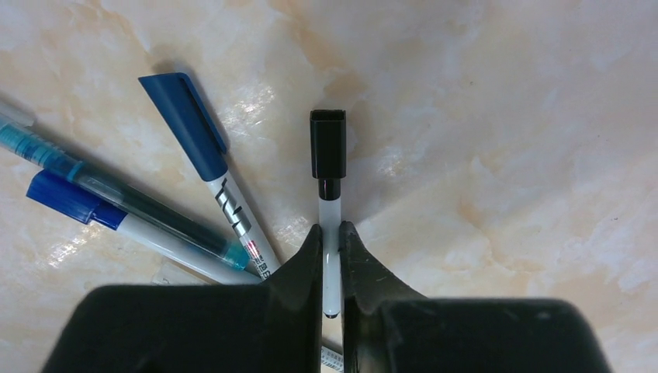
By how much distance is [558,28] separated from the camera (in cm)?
11.3

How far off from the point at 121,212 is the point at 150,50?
6.6 cm

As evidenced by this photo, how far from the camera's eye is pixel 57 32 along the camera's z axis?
11.1 centimetres

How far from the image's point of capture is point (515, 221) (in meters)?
0.152

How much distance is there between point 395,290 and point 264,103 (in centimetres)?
8.2

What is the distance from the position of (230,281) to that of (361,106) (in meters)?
0.098

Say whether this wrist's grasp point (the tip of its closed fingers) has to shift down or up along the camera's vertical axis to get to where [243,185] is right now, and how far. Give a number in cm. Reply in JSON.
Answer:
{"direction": "up", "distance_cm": 2.0}

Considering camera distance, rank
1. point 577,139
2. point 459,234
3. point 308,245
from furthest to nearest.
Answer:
point 459,234
point 577,139
point 308,245

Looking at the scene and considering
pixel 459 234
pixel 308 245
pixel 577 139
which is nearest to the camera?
pixel 308 245

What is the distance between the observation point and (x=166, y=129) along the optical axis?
128mm

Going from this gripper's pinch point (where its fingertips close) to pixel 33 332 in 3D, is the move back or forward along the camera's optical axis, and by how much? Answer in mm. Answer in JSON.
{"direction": "forward", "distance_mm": 32}

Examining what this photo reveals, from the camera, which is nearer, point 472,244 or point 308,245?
point 308,245

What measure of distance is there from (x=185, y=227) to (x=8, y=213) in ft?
0.258

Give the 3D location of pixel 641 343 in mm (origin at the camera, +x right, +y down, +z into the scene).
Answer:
(181, 93, 196)

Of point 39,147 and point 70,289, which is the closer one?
point 39,147

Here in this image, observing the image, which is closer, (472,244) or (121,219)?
(121,219)

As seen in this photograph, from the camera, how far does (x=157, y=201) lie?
0.140 metres

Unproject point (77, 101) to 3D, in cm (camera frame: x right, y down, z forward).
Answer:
(-9.4, -3.1, 12.2)

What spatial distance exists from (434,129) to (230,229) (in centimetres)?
9.8

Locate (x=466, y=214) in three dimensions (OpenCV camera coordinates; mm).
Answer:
(59, 12, 149)

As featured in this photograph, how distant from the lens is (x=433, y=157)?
13.6 cm

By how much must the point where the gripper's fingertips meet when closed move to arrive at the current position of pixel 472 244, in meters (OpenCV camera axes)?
(0.065, 0.008, 0.009)

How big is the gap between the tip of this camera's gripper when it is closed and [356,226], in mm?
10

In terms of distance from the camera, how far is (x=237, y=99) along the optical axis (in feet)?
0.404

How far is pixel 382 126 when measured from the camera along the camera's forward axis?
129mm

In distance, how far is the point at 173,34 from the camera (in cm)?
11.2

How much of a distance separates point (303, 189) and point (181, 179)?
0.165 feet
